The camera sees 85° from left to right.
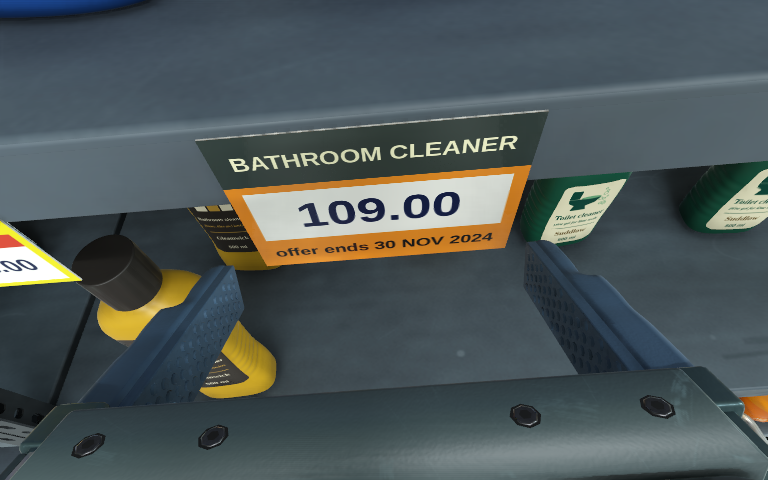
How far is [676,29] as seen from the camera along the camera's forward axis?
0.126 meters

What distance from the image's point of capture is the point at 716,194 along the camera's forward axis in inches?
18.73

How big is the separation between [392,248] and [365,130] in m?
0.063

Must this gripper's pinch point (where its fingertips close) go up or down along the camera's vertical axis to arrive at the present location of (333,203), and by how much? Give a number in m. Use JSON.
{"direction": "up", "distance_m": 0.027}

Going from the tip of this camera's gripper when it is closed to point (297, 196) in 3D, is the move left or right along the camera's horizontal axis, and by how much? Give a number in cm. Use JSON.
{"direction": "left", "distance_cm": 2.8}

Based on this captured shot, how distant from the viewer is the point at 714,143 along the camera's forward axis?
0.431 feet

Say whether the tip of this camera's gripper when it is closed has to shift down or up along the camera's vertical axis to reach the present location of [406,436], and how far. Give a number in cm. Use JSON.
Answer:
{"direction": "down", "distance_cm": 1.7}

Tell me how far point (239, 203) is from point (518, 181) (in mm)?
95

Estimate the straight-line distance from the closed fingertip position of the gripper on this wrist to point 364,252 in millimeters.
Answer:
14

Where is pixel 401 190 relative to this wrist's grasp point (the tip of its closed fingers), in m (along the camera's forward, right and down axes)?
(-0.022, 0.007, -0.031)

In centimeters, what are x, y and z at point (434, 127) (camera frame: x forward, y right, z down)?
(11.9, 1.4, -3.2)

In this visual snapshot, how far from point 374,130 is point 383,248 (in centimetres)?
6.2

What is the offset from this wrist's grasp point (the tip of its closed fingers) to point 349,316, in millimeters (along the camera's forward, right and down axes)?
(331, -39, 76)

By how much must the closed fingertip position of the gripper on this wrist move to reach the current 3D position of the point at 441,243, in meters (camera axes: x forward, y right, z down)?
(0.006, 0.025, -0.013)

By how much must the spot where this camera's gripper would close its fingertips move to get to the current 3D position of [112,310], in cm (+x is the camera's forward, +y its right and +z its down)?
(12.3, -18.4, 3.4)

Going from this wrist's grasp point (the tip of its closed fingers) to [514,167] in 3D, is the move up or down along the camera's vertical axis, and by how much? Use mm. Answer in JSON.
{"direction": "up", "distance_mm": 37}

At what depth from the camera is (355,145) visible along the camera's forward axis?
0.123 m

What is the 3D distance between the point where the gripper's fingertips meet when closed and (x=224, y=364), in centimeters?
26.2

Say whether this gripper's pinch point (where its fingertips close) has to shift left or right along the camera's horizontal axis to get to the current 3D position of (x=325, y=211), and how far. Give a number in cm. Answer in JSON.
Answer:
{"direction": "left", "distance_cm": 1.9}

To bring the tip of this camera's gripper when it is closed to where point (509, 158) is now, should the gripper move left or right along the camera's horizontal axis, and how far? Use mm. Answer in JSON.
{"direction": "right", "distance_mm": 41}
